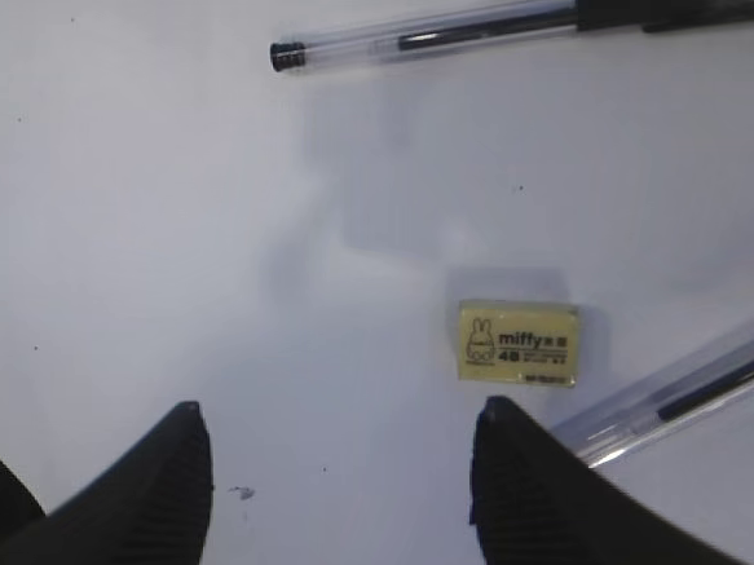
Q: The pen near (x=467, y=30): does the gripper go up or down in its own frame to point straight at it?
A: up
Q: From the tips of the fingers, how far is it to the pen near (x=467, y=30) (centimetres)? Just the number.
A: 11.4
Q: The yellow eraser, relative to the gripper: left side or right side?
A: right
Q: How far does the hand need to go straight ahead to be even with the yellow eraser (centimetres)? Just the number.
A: 5.4
